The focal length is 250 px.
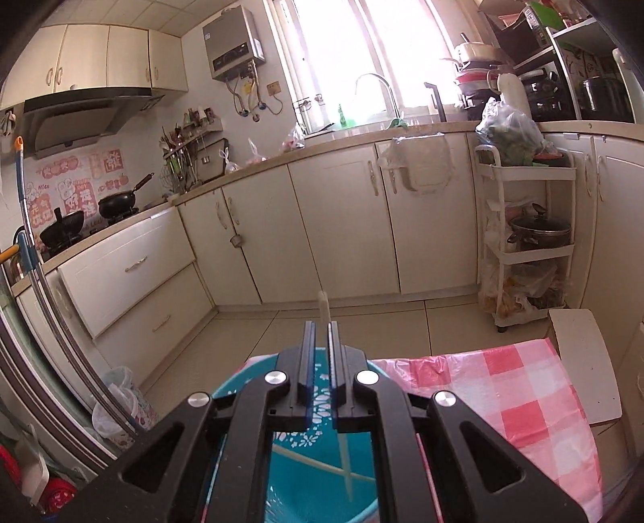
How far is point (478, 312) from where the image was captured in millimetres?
918

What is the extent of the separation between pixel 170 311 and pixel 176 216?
1.725ft

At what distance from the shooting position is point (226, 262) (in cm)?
128.8

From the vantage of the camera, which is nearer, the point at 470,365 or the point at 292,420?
the point at 292,420

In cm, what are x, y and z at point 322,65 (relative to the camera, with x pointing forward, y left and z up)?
(119.6, -0.3, 130.9)

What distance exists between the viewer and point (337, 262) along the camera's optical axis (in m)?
1.12

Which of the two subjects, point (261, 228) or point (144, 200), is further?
point (144, 200)

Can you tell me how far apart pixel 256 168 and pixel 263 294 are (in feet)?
2.20

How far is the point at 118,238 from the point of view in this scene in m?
0.83

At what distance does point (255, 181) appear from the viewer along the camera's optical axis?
41.03 inches

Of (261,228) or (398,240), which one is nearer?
(398,240)

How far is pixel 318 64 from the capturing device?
47.14 inches

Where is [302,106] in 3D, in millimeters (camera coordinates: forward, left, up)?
(1339, 129, 1040)

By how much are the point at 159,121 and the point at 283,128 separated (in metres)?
1.11

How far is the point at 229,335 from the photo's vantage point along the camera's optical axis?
4.128ft

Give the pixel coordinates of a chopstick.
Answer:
[324,312]

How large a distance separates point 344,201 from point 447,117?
912 millimetres

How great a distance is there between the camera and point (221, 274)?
52.77 inches
